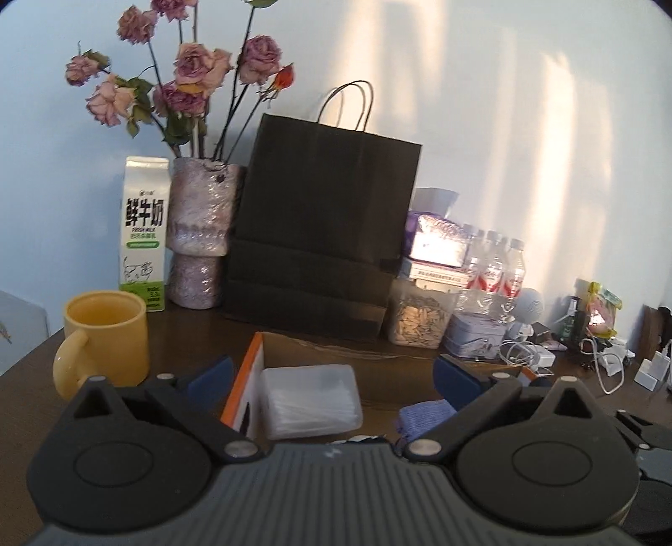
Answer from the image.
The camera is separated from the point at 267,352 by 31.1 centimeters.
The depth of the point at 536,306 is 58.8 centimeters.
The range from the camera to the point at 128,237 is 37.5 centimeters.
The distance from the camera to the point at 345,86 comes out to 47.9 centimeters.
